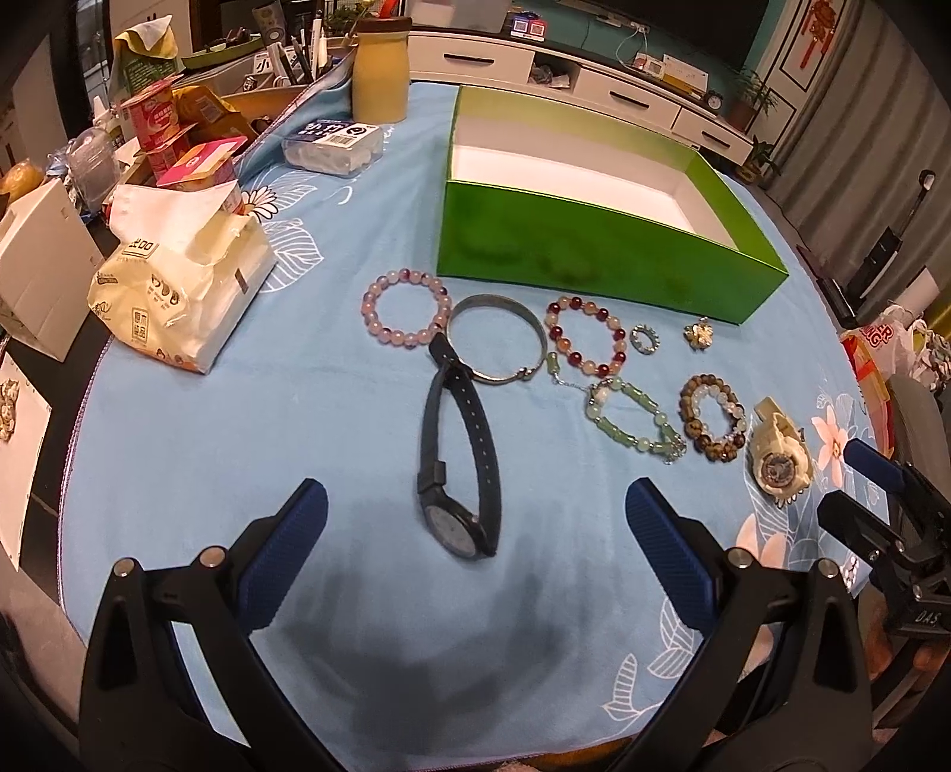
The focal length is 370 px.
Which way, left or right, should you tell someone standing in front of the camera and facing it to turn so the green box at pixel (648, 234) is straight ahead?
left
If a box is put right beside the dark watch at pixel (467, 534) on its right-hand side in the picture, is it horizontally closer to the brooch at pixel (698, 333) than the dark watch is?
yes
If a strip of tape covers one side edge of the picture far enough to hide the brooch but not the dark watch, which edge is it on: left or right?
right
In a top-bottom mirrored copy of this photo, which side shows the green box at pixel (648, 234), right or left?
right
